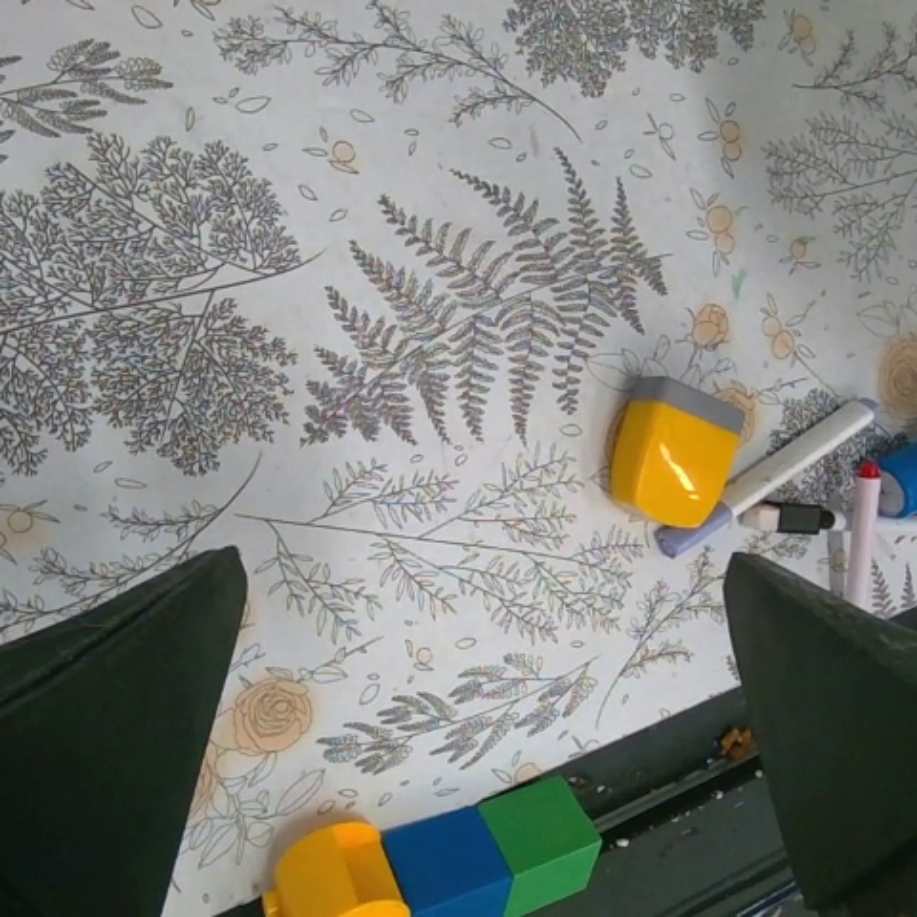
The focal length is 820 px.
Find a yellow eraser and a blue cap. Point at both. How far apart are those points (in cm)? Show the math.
Yellow eraser: at (682, 425), depth: about 31.0 cm
Blue cap: at (677, 539), depth: about 33.0 cm
Difference in the image plane: about 4.5 cm
Depth difference = 33.0 - 31.0 = 2.0 cm
Straight-line distance = sqrt(difference in the image plane^2 + depth difference^2) = sqrt(4.5^2 + 2.0^2) = 4.9 cm
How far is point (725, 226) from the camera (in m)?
0.340
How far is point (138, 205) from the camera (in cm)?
25.6
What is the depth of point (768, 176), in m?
0.347
